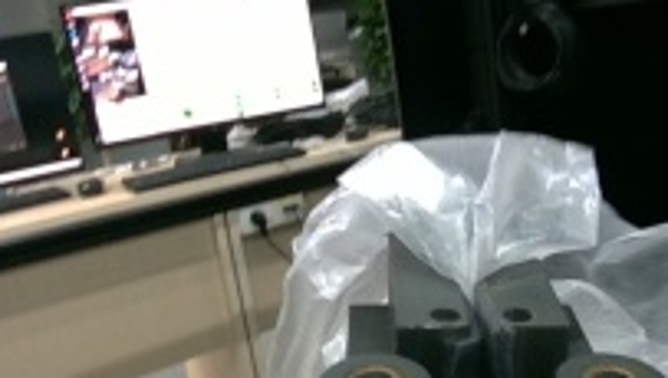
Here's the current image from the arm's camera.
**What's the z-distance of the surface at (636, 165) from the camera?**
129cm

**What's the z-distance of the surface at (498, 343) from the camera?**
8cm

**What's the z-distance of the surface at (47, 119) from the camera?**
183cm

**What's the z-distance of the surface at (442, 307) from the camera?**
9cm

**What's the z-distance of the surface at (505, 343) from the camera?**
8cm

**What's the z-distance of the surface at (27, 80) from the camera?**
180cm

